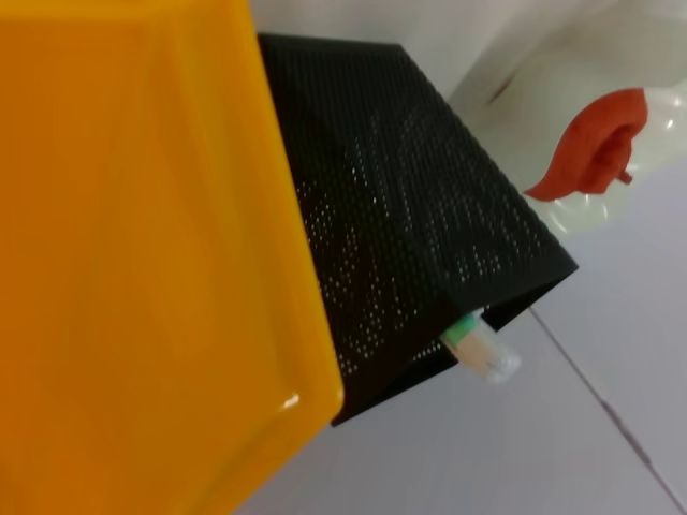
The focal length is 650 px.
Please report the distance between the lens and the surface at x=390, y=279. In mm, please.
182 mm.
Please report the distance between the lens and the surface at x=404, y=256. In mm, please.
178 mm.
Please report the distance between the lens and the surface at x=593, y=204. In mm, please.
456 mm.
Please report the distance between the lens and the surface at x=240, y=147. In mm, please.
103 mm.
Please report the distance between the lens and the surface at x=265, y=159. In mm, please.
102 mm.
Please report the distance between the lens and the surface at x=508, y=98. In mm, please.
318 mm.
